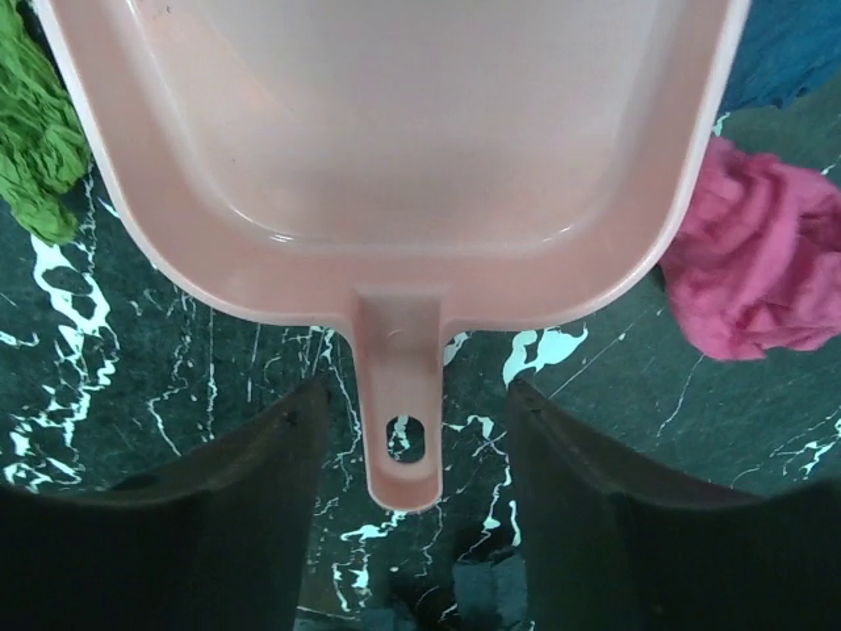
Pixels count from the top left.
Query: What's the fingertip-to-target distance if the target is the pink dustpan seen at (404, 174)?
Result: 6.3 cm
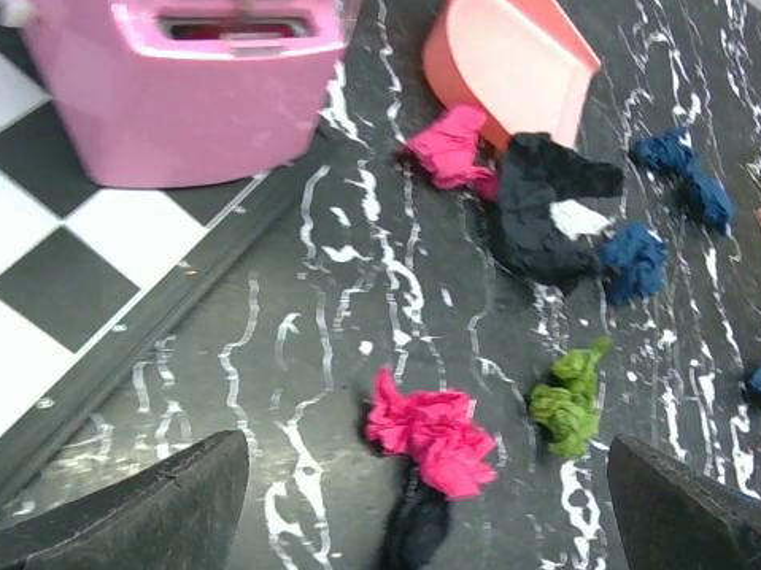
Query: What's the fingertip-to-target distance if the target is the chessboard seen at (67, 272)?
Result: 15.3 cm
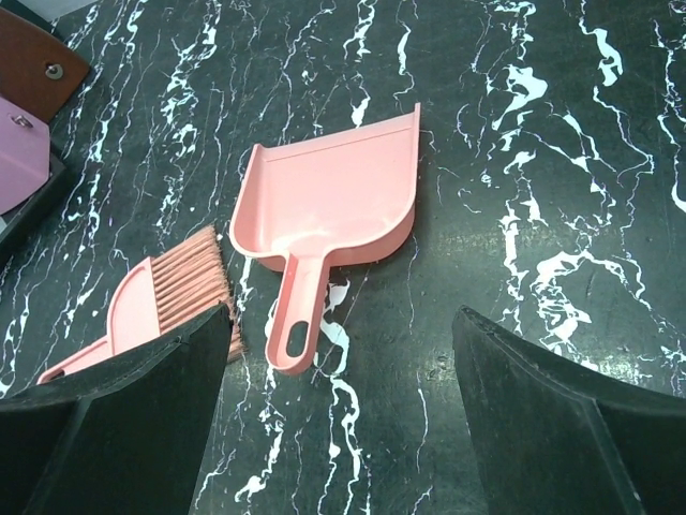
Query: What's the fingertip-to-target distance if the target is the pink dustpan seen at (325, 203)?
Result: 18.2 cm
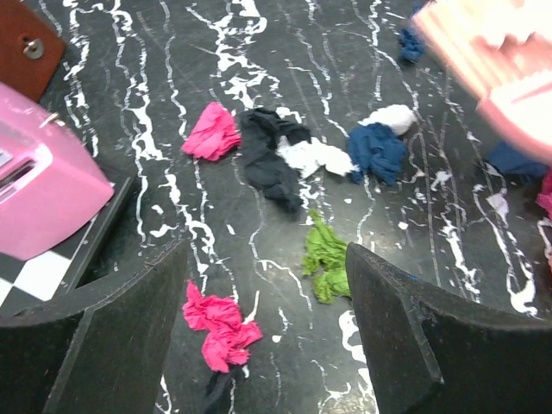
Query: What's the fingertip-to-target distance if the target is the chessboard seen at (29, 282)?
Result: 23.0 cm
